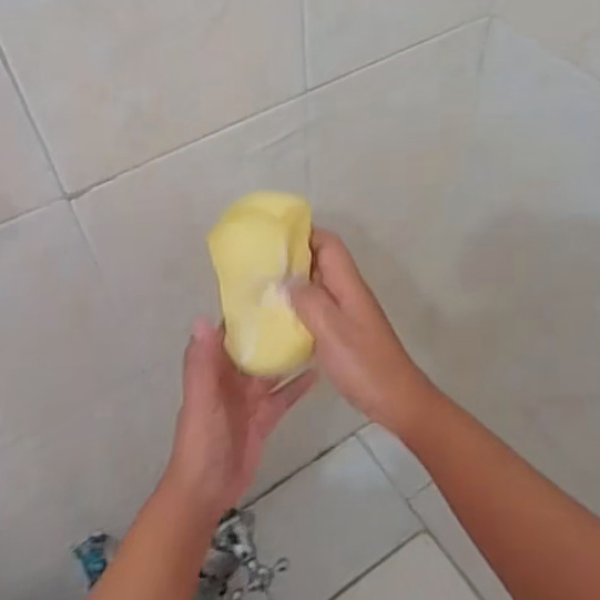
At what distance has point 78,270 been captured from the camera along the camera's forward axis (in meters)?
0.515

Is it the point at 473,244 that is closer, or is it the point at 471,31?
the point at 471,31

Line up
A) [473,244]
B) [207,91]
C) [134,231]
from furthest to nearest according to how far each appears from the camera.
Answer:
[473,244]
[134,231]
[207,91]

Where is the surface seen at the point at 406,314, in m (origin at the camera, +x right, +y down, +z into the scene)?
(0.124, 0.015, 0.757)

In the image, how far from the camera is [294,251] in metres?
0.403

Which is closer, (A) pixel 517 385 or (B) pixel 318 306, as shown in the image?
(B) pixel 318 306

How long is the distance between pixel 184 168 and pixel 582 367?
45.2 cm

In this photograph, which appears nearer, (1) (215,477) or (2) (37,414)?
(1) (215,477)

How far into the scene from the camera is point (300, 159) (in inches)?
21.84

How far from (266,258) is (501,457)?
0.189 meters

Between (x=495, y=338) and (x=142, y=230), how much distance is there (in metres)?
0.413

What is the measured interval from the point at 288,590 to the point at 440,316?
0.508m

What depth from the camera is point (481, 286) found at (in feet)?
2.300

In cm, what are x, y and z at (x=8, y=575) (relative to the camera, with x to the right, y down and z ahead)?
(-30.5, 28.4, 71.8)

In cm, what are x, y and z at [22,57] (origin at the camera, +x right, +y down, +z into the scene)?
(-16.0, -14.1, 36.3)

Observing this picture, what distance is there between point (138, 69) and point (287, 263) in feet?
0.521

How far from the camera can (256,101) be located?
47.7 centimetres

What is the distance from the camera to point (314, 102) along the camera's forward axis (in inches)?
20.34

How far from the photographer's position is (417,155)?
2.139 feet

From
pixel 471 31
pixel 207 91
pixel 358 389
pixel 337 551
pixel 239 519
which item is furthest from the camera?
pixel 337 551

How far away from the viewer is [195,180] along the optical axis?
0.501m

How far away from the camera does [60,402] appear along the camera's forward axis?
62.7 cm

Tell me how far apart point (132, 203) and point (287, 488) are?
698mm
